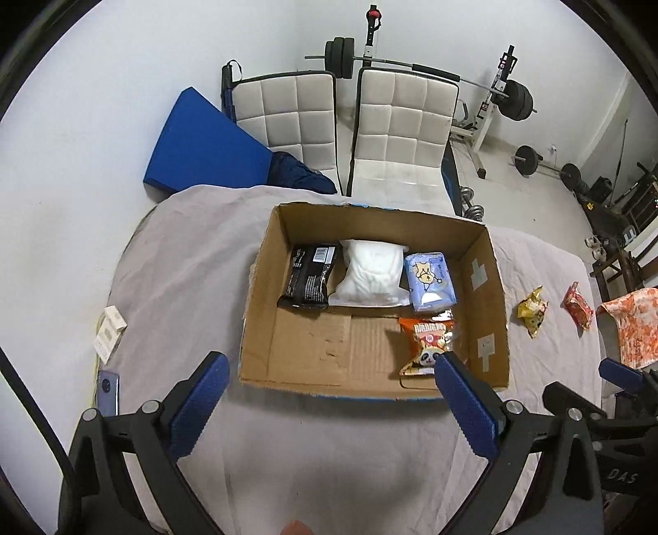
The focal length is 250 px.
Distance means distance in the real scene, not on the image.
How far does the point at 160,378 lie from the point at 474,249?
1.848ft

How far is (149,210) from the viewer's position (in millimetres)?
480

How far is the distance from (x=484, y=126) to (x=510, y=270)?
1777 millimetres

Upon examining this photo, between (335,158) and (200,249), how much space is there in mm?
710

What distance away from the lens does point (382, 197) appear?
0.893m

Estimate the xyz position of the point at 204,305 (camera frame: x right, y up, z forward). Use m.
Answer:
(-0.208, -0.045, 0.381)

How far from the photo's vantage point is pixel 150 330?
1.152 feet

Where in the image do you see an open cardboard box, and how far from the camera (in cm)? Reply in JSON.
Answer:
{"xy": [263, 288], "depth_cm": 33.0}

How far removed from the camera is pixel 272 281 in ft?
1.191

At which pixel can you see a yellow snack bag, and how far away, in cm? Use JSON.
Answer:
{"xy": [533, 311], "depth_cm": 34.9}

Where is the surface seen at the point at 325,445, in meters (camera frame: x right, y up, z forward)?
(-0.006, -0.235, 0.300)

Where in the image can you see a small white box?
(109,333)

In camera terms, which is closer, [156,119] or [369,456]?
[369,456]

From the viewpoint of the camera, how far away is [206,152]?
1.842ft

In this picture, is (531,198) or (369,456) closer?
(369,456)

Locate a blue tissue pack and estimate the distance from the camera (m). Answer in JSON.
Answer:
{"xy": [430, 282], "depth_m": 0.375}

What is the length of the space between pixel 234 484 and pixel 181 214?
50.3cm

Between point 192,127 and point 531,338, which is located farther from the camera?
point 192,127

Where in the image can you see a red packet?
(578, 305)

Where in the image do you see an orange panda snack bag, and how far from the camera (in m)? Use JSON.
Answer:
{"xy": [428, 344], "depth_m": 0.310}

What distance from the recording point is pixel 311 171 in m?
0.895

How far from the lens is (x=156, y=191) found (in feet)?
1.598

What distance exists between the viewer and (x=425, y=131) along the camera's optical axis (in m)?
0.845
